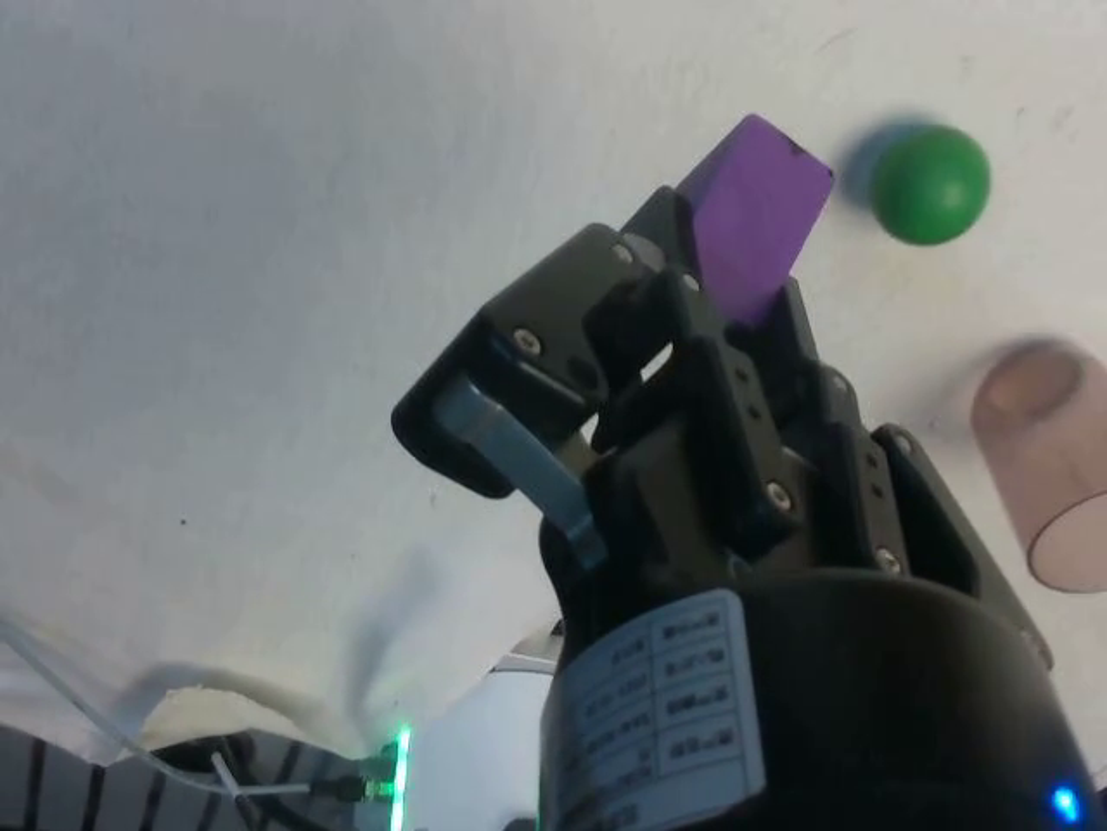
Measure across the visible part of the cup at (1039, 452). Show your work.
True size ≈ 11.1 cm
Endpoints: (1039, 341), (1039, 579)
Size in the image = 579 − 341 = 238 px
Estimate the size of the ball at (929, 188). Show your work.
True size ≈ 4.2 cm
Endpoints: (929, 128), (929, 244)
Size in the image = 244 − 128 = 116 px
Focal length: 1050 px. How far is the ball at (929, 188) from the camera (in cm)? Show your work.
Distance = focal length × true size / size in the image = 1050 × 4.2 / 116 = 38.0 cm
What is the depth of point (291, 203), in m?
0.422
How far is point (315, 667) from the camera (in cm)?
63.7
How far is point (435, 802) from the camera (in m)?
0.586
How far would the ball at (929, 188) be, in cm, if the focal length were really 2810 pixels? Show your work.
Distance = focal length × true size / size in the image = 2810 × 4.2 / 116 = 101.7 cm
